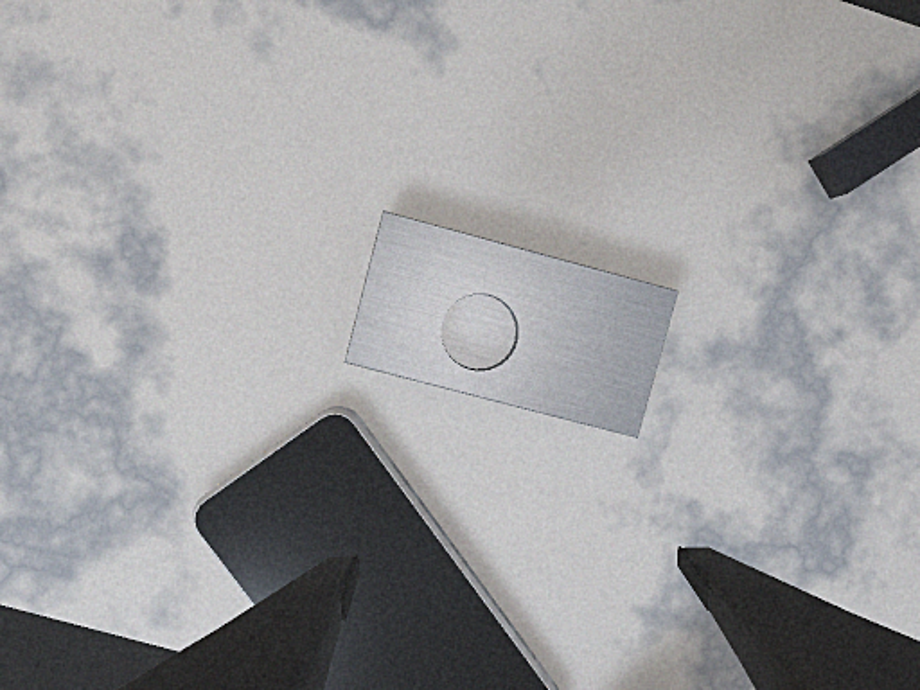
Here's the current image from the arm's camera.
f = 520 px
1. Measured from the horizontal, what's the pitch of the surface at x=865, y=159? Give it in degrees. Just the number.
0
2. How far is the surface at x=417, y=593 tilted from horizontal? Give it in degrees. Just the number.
0
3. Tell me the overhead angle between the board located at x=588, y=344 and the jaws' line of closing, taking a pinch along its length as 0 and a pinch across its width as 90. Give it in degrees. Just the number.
17
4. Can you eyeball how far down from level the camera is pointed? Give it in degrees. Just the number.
87
